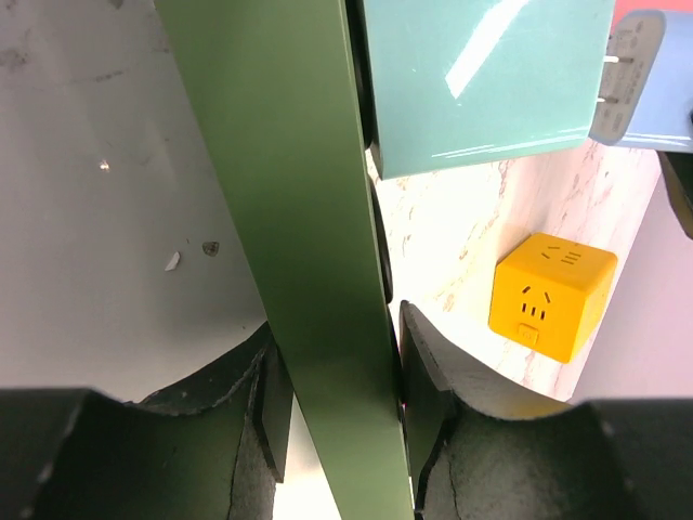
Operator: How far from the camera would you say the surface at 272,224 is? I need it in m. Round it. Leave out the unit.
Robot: 0.09
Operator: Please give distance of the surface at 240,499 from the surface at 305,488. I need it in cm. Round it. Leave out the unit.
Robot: 14
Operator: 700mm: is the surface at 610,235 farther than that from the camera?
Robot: no
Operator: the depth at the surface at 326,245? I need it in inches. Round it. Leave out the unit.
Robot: 4
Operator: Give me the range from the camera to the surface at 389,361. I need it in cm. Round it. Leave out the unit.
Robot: 11
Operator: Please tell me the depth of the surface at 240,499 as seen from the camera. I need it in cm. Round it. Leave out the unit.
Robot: 7
